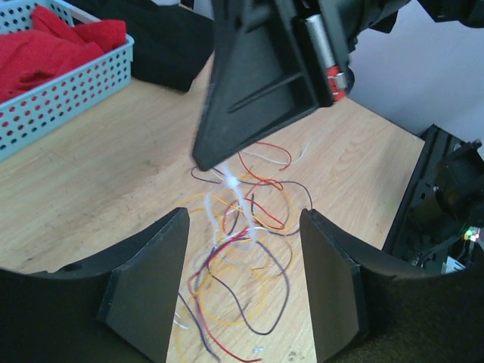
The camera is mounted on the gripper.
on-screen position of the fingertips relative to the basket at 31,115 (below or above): below
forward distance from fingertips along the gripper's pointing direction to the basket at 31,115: 23.8cm
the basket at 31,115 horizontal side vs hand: left
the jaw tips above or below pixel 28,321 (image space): above
